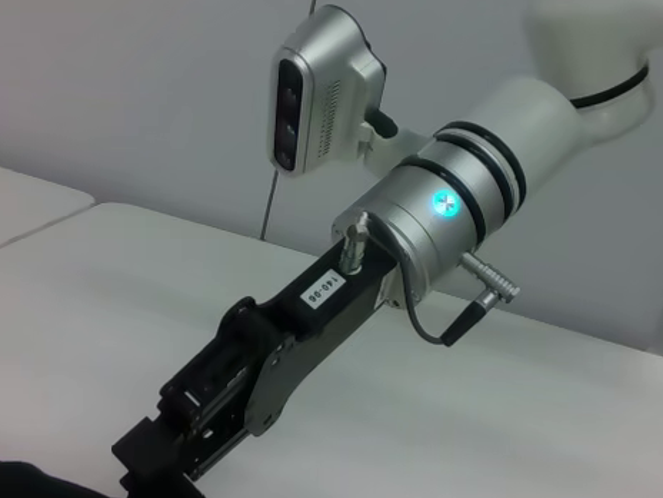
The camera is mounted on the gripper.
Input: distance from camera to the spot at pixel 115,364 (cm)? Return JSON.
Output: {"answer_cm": 55.3}
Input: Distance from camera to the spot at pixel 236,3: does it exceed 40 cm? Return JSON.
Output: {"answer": true}
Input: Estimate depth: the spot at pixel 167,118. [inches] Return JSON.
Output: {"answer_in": 34.4}
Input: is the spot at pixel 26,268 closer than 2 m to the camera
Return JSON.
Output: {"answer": true}
